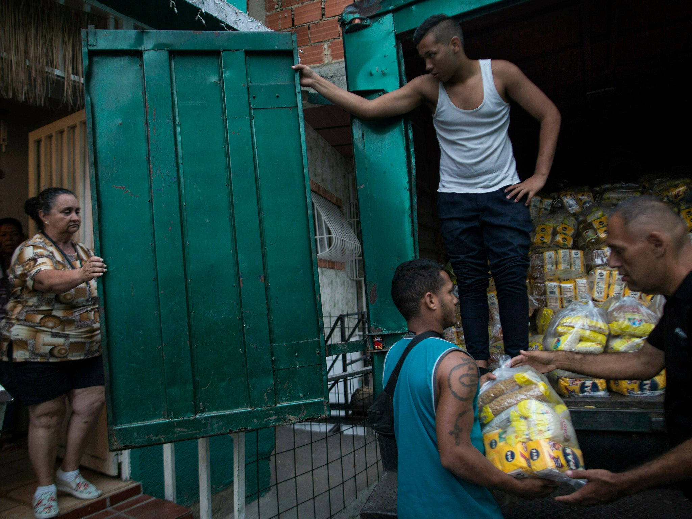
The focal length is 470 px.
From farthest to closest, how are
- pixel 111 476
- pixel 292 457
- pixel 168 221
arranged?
pixel 292 457
pixel 111 476
pixel 168 221

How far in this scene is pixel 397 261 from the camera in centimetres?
269

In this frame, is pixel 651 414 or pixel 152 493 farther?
pixel 152 493

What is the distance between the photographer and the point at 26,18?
3.46 m

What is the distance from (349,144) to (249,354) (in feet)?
15.8

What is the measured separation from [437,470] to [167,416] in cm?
133

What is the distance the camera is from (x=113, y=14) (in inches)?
138

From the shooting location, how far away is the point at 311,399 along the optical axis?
2379 mm

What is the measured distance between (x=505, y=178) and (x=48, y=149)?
12.6ft

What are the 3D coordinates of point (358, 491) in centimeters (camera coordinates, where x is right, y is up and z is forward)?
(11, -210, 430)

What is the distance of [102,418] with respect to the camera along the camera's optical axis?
359cm

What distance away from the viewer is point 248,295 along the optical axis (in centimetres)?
236

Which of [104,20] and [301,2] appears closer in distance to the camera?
[104,20]

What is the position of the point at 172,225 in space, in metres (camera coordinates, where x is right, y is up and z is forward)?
(-0.85, 0.17, 2.33)

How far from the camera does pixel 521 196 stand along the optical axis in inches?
98.9

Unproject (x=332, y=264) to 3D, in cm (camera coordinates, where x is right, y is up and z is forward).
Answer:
(-18, -7, 666)

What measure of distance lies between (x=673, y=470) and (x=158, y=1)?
3.92 metres

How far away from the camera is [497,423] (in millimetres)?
1747

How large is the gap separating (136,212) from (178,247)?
26 cm

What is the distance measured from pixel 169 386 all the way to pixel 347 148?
513cm

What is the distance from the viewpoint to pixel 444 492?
1.66 m

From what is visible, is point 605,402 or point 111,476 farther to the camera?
point 111,476

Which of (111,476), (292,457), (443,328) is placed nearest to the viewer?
(443,328)
